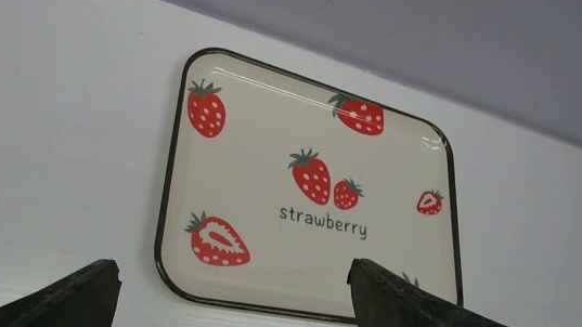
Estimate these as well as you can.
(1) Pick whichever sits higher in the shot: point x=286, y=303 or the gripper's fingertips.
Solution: the gripper's fingertips
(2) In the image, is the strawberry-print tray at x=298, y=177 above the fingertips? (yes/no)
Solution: yes
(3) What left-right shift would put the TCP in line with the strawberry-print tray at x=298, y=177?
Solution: right by 0.059 m
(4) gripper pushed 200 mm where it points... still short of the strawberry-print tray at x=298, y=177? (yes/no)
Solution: yes
